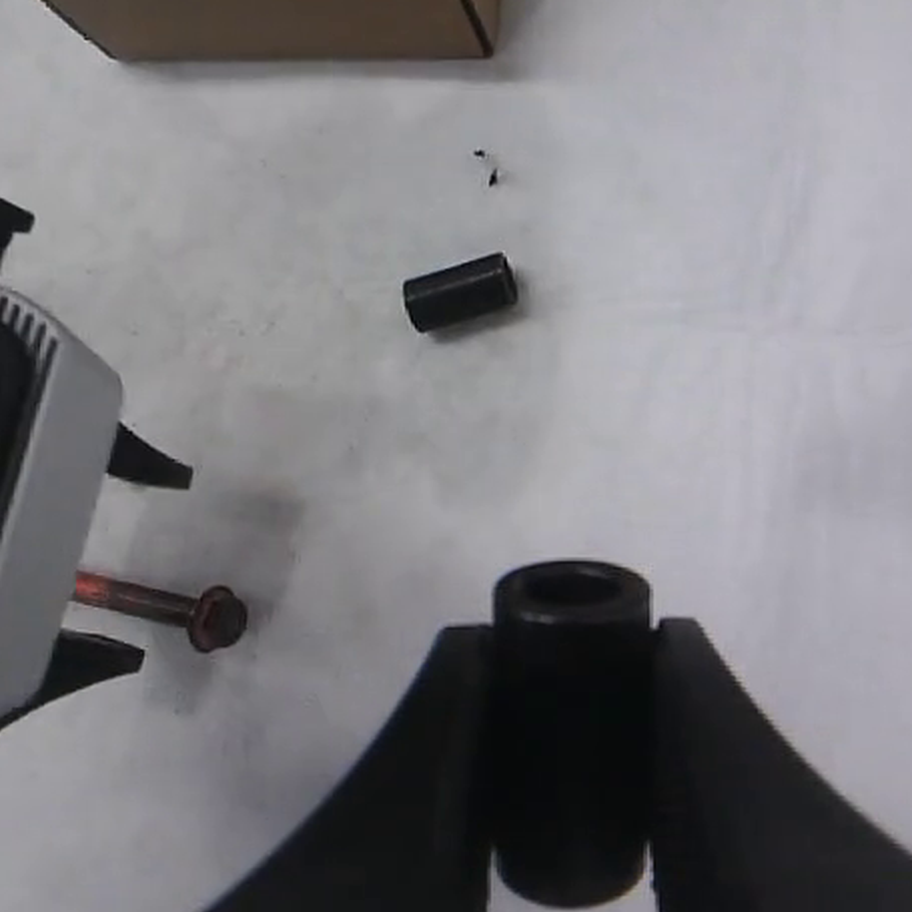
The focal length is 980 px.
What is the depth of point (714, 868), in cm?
7.2
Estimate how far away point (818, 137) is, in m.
0.315
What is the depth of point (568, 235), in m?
0.324
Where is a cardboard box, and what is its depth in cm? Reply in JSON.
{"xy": [145, 5], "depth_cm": 33.2}
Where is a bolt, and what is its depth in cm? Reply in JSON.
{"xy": [217, 620], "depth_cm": 30.4}
